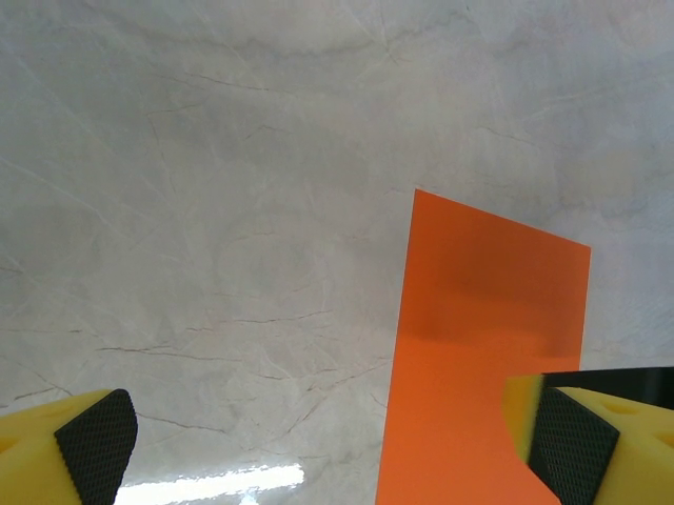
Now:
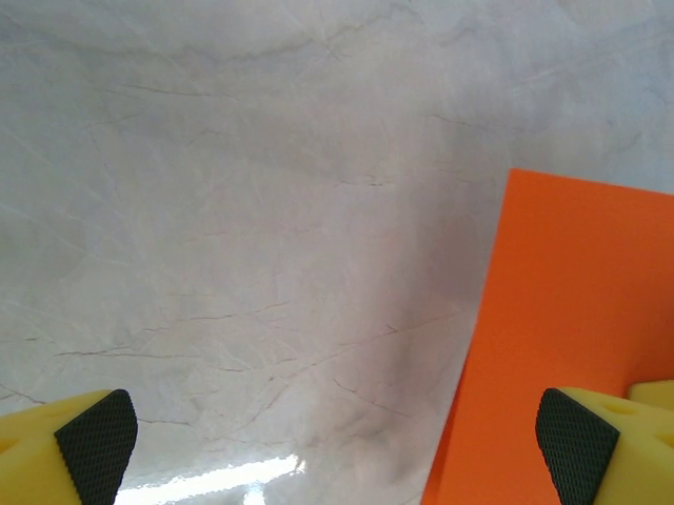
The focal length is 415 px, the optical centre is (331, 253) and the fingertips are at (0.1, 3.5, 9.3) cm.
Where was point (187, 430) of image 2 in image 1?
[223, 438]
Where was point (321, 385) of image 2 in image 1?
[358, 399]
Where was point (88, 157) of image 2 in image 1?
[146, 145]
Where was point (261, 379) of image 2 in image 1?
[300, 389]
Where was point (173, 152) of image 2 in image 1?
[229, 145]
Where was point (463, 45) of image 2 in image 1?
[517, 58]
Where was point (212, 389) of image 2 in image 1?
[250, 396]
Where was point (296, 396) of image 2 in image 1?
[333, 409]
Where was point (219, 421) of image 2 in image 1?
[255, 430]
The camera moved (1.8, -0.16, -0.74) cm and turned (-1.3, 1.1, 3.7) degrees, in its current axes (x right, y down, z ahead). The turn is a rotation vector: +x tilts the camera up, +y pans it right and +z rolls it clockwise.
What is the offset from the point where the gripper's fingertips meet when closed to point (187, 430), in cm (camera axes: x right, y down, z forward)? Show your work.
Match in image 1: (223, 438)
Lens distortion: small
Corrected for the turn = (223, 438) rotated by (1.3, -1.1, -3.7) degrees = (227, 434)
Shift in x = 227 − 187 = 40 px
Pixels from centre = 227 − 331 = -104 px
Depth = (focal length × move right − pixels from centre × move ahead) ÷ shift = (415 × 1.8 − (-104) × (-0.74)) ÷ 40 = (747 − 76.96) ÷ 40 = 670.04 ÷ 40 = 16.8 cm
Right of the camera = (x − centre x) × depth ÷ focal length = (187 − 331) × 16.8 ÷ 415 = -5.8 cm
Down from the camera = (y − centre y) × depth ÷ focal length = (430 − 253) × 16.8 ÷ 415 = 7.2 cm
Offset = (right, down, depth) − fingertips = (-5.8, 7.2, 16.8) − (0.1, 3.5, 9.3) = (-5.9, 3.7, 7.5) cm
Between the fingers? no
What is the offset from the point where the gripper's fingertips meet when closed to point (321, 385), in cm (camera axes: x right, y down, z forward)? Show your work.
Match in image 1: (358, 399)
Lens distortion: small
Corrected for the turn = (358, 399) rotated by (1.3, -1.1, -3.7) degrees = (359, 387)
Shift in x = 359 − 321 = 38 px
Pixels from centre = 359 − 331 = 28 px
Depth = (focal length × move right − pixels from centre × move ahead) ÷ shift = (415 × 1.8 − 28 × (-0.74)) ÷ 38 = (747 − (-20.72)) ÷ 38 = 767.72 ÷ 38 = 20.2 cm
Right of the camera = (x − centre x) × depth ÷ focal length = (321 − 331) × 20.2 ÷ 415 = -0.5 cm
Down from the camera = (y − centre y) × depth ÷ focal length = (385 − 253) × 20.2 ÷ 415 = 6.4 cm
Offset = (right, down, depth) − fingertips = (-0.5, 6.4, 20.2) − (0.1, 3.5, 9.3) = (-0.6, 2.9, 10.9) cm
Between the fingers? no
